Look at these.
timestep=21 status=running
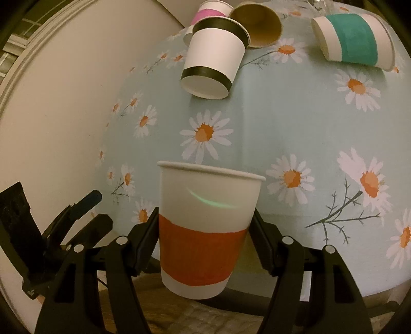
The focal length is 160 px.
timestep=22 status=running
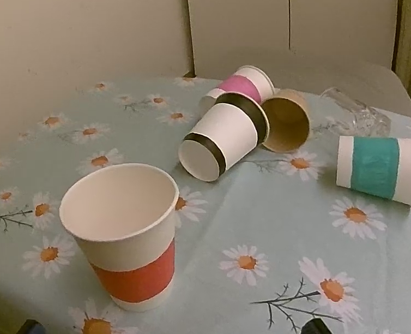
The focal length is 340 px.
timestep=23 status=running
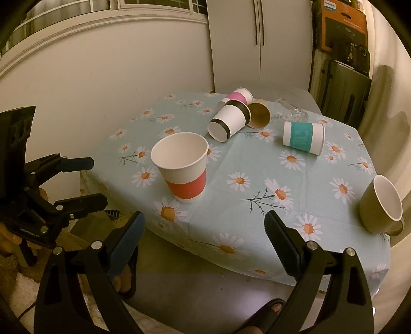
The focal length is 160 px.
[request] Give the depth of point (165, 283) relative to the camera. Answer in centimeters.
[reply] 47.5 cm
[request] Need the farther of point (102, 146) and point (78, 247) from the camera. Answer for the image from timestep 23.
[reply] point (102, 146)
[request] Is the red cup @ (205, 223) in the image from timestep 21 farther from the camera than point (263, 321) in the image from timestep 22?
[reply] nope
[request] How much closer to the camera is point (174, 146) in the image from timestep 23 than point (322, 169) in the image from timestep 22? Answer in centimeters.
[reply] 14.8 cm
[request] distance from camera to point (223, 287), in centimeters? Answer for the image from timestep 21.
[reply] 9.1 cm
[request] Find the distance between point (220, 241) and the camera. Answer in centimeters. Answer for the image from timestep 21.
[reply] 7.8 cm
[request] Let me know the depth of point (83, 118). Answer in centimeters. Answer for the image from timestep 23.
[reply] 53.3 cm
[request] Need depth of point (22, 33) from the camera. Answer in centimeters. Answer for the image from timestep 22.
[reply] 75.4 cm
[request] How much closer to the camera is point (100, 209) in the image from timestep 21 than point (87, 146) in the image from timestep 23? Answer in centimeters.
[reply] 32.2 cm
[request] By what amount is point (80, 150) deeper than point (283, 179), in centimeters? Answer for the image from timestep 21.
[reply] 39.2 cm
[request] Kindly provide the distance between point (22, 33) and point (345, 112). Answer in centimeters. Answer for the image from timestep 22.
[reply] 80.3 cm
